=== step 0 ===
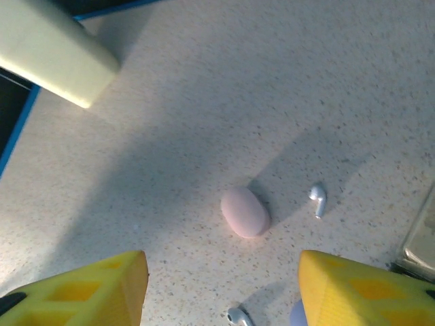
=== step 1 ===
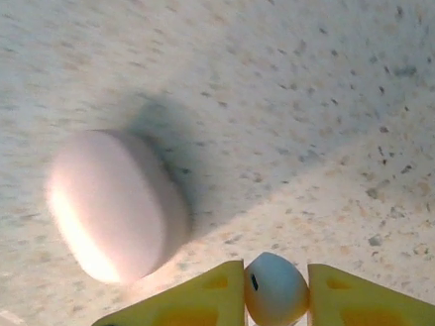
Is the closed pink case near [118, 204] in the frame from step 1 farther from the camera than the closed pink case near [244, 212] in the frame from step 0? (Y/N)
N
